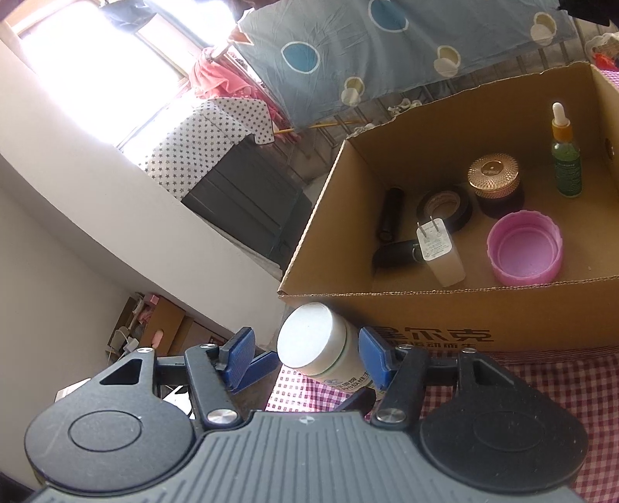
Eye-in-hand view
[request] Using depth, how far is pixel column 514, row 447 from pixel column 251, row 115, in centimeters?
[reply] 131.2 cm
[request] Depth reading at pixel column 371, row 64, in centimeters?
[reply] 114.3 cm
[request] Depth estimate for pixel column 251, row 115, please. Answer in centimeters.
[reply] 112.3 cm
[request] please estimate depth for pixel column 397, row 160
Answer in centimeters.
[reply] 30.6 cm
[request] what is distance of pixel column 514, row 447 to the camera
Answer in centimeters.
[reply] 3.8 cm
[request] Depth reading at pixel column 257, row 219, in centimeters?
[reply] 116.2 cm
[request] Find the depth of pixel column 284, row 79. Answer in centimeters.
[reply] 136.7 cm
